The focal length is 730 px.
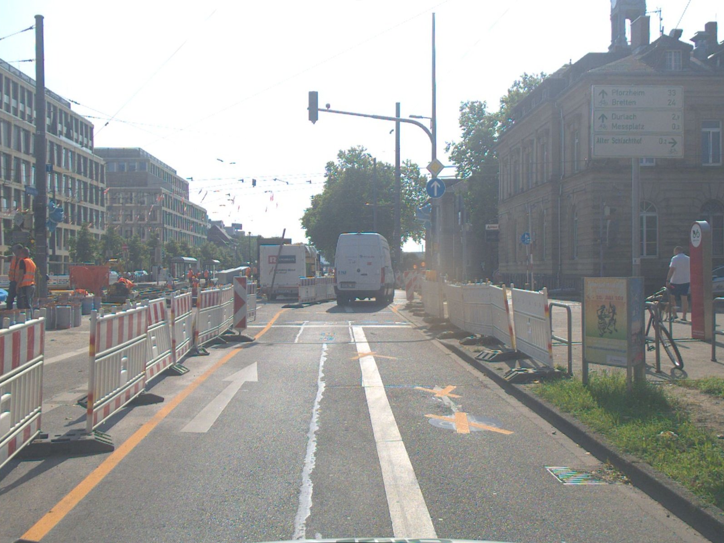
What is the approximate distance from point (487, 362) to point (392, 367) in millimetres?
1391

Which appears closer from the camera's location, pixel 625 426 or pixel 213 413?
pixel 625 426

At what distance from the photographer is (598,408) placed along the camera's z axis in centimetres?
699

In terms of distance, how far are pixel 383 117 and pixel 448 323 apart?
7.41 metres

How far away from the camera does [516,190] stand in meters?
50.4

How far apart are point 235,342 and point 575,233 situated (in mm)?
29222

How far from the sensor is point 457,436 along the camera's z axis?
21.5 feet

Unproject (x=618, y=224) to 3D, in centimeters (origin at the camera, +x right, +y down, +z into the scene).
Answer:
(1182, -205, 3371)

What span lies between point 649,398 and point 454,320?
10.6m

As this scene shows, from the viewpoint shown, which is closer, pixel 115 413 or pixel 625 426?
pixel 625 426

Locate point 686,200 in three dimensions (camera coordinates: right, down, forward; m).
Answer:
(16.07, -3.33, 36.27)

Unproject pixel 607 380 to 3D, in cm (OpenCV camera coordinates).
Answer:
(264, 112, 789)

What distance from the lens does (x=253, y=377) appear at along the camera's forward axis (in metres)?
9.78

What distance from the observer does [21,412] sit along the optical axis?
3844 mm

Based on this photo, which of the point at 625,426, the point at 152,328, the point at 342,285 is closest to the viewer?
the point at 625,426

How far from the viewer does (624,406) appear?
6.97 m

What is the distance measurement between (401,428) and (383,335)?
9107 mm

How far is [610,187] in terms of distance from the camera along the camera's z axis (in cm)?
3572

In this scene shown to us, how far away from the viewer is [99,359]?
613 centimetres

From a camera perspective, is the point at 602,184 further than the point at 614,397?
Yes

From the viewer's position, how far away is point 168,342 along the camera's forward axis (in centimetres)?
1005

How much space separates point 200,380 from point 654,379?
5.52m

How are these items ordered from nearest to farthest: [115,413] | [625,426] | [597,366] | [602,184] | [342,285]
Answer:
[625,426]
[115,413]
[597,366]
[342,285]
[602,184]
